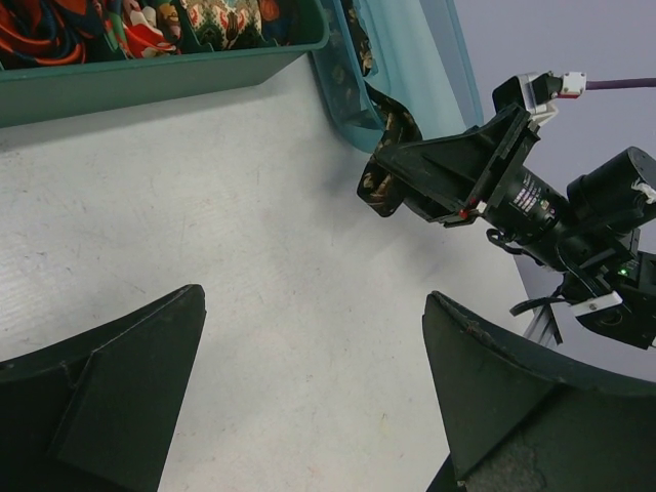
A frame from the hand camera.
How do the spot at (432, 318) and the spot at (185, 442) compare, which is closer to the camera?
the spot at (432, 318)
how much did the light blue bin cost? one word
Unknown
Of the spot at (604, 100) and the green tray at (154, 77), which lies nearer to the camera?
the green tray at (154, 77)
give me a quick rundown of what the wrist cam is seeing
A mostly bare white tabletop seen from above, with this gripper's two dark fingers open at the bottom. A dark green divided container of colorful fabric sits at the top left, and a light blue translucent bin is at the top. On the right, another black robot arm is holding a dark patterned cloth by the bin.
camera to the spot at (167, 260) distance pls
~29.4 centimeters
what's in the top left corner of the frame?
Dark green divided container of colorful fabrics
